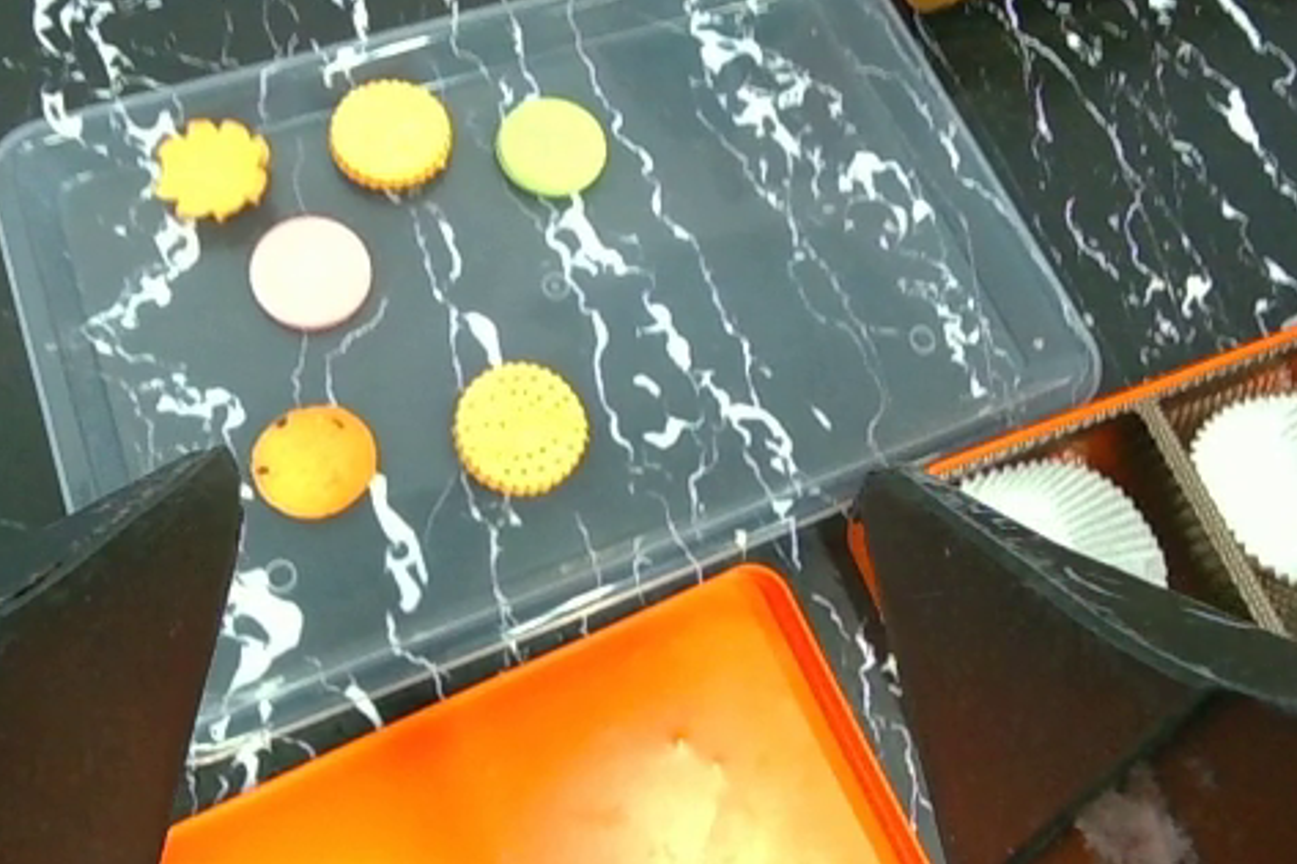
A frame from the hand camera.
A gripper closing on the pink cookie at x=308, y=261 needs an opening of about 45 millimetres.
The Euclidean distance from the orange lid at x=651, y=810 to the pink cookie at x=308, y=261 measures 232 millimetres.
